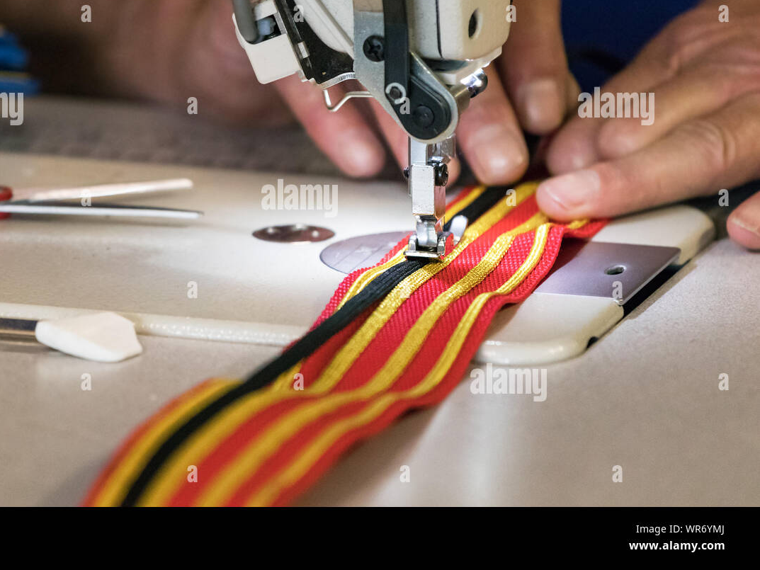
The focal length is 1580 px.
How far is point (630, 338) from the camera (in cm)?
44.1
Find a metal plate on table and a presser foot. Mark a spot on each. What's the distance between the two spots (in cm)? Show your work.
Metal plate on table: at (605, 268), depth ≈ 49.0 cm
Presser foot: at (440, 243), depth ≈ 48.5 cm
Gap across the image ≈ 5.3 cm
Depth gap = 49.0 − 48.5 = 0.5 cm
Total distance = √(gap across the image² + depth gap²) = √(5.3² + 0.5²) = 5.3 cm
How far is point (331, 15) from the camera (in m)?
0.453
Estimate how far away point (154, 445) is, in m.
0.365
